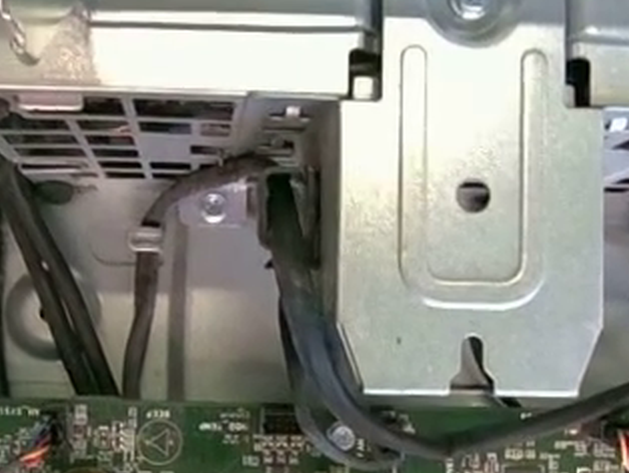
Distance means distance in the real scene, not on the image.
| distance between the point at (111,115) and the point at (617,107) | 9.6 cm |
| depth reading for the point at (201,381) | 23.0 cm |
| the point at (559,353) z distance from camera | 14.7 cm |
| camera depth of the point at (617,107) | 15.6 cm |
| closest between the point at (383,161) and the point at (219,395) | The point at (383,161) |
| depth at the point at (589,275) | 15.0 cm |
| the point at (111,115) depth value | 16.0 cm |
